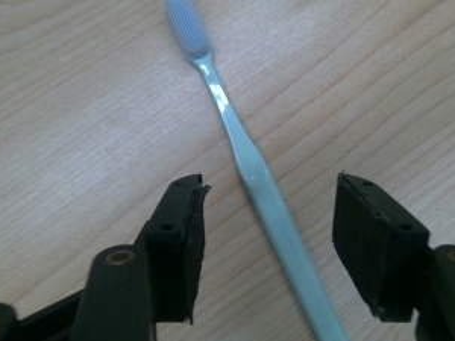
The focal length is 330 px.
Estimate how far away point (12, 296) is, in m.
0.153
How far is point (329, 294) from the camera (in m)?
0.158
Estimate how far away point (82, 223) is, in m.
0.151
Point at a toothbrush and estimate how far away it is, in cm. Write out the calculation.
Location: (184, 18)
Opposite edges: (246, 187), (271, 176)
Size in pixels = √((271 - 246)² + (187 - 176)²) = 27 px
True size ≈ 1.2 cm
Depth = focal length · true size / size in pixels = 330 · 1.2 / 27 = 14.7 cm
